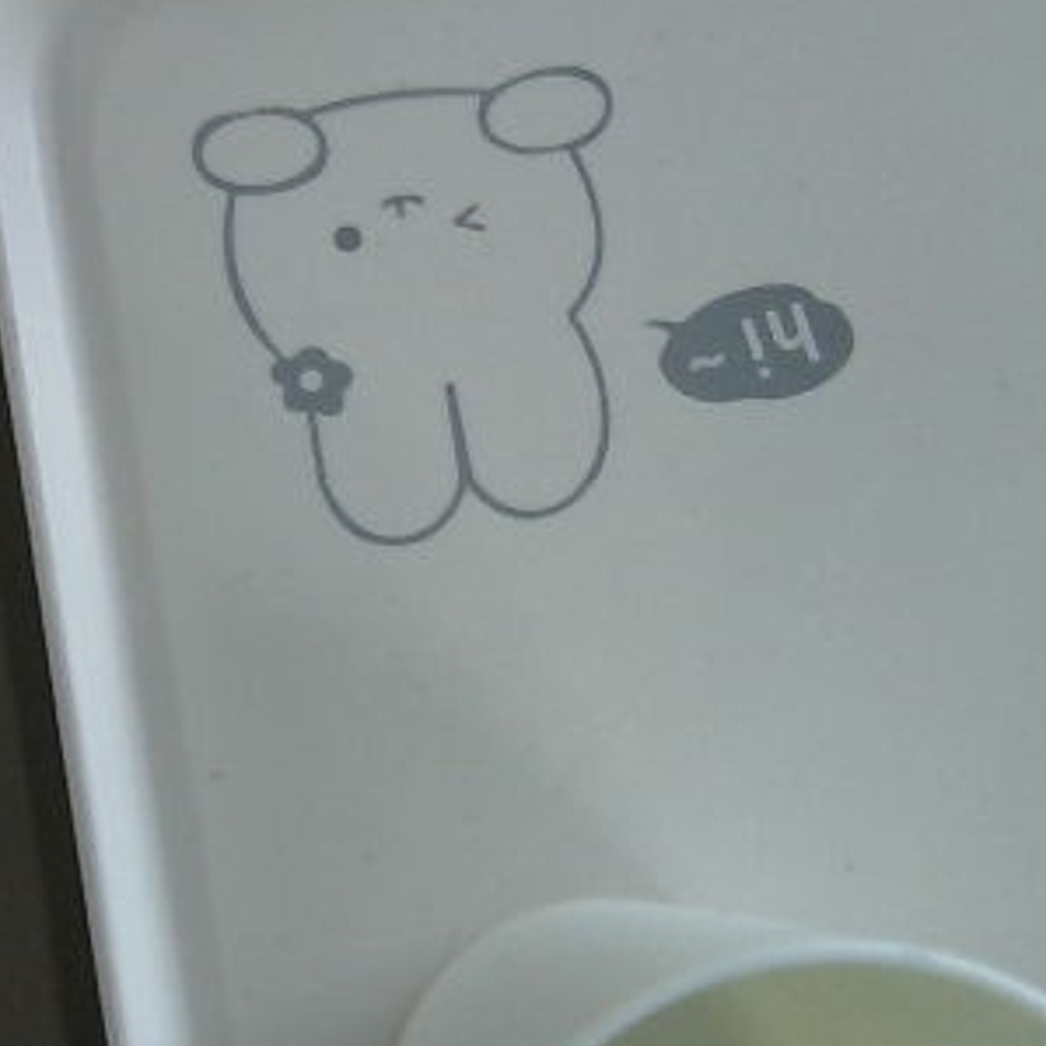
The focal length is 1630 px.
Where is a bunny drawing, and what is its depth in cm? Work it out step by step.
Pixel: (411, 337)
Opposite edges: (398, 91), (458, 514)
Apparent size = sqrt((458 - 398)^2 + (514 - 91)^2) = 427 px
Actual size: about 6.0 cm
Distance = focal length * actual size / apparent size = 1630 * 6.0 / 427 = 22.9 cm
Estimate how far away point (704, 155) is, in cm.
23.3
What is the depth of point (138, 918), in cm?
20.7
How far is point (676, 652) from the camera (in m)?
0.224
